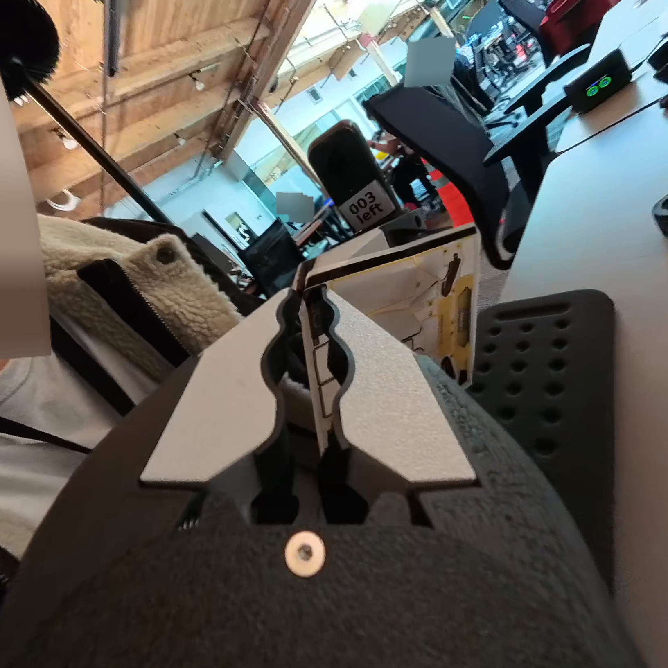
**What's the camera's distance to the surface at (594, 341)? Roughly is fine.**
24 centimetres

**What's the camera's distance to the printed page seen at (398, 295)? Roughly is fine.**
17 centimetres

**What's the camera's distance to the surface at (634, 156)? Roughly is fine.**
41 centimetres

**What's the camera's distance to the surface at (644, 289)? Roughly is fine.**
27 centimetres

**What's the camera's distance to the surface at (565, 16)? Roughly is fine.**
212 centimetres

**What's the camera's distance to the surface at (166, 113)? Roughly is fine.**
461 centimetres

